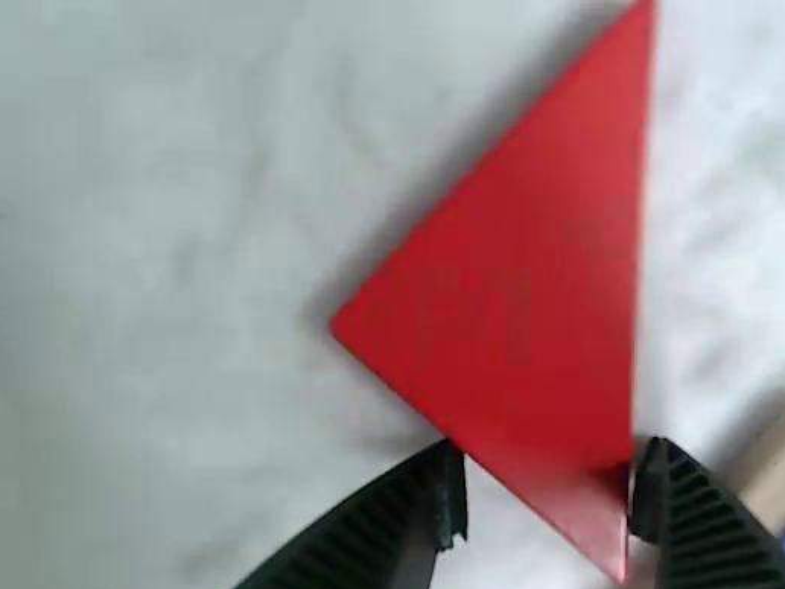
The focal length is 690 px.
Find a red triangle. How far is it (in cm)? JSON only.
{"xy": [493, 320], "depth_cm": 12.7}
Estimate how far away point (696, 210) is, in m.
0.117
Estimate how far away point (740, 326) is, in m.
0.122
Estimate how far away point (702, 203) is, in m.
0.117
